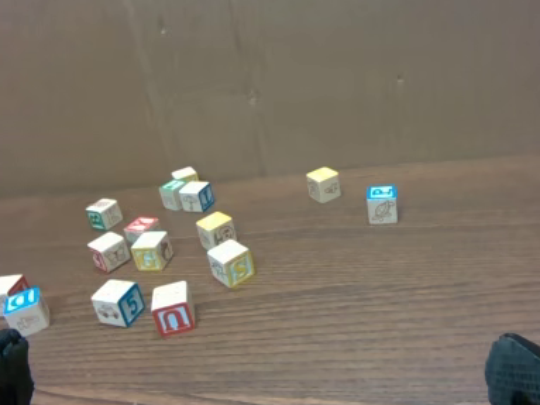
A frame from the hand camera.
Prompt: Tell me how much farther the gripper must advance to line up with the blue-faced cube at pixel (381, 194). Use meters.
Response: approx. 0.360 meters

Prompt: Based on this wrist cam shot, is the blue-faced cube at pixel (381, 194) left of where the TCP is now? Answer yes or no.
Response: no

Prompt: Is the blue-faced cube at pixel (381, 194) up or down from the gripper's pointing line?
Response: down

